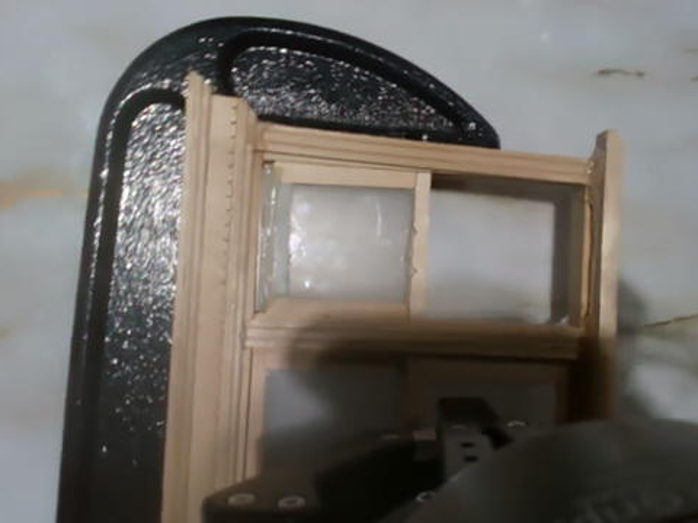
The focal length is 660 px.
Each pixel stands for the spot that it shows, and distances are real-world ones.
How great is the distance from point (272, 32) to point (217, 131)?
4.7cm

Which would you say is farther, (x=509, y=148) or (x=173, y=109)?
(x=509, y=148)

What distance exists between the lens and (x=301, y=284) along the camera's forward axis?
224mm

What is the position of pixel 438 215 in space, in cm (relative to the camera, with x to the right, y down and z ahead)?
(3.5, -1.8, 25.6)

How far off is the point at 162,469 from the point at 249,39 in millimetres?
152

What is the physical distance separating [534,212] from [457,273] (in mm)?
41

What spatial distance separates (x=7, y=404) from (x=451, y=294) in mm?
163

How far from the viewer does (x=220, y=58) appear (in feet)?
0.749

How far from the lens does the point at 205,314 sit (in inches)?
8.17

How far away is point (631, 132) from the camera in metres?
0.273

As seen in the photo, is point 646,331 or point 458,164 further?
point 646,331

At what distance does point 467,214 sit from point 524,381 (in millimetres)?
68

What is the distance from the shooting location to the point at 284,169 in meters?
0.222

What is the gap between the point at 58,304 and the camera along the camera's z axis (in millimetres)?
230

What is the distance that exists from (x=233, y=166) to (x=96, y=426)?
0.099 metres

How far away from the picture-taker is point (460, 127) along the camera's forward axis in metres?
0.238

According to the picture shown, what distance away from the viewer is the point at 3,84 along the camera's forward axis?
0.230 metres

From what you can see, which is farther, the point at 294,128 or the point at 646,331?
the point at 646,331

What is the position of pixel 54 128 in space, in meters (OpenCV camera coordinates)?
(-0.103, -0.047, 0.232)

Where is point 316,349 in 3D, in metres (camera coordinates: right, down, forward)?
(-0.011, 0.030, 0.221)

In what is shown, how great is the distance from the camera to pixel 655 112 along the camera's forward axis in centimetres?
27.6
